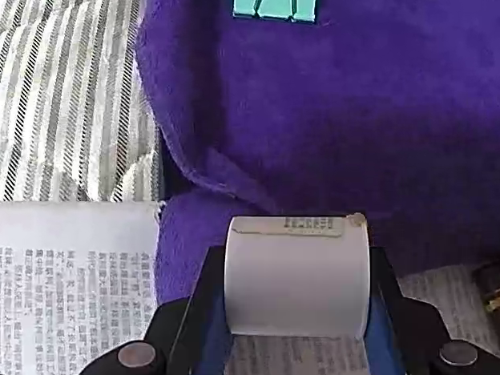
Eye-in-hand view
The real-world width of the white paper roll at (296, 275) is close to 0.031 m.
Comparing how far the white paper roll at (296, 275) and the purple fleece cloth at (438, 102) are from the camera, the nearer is the white paper roll.
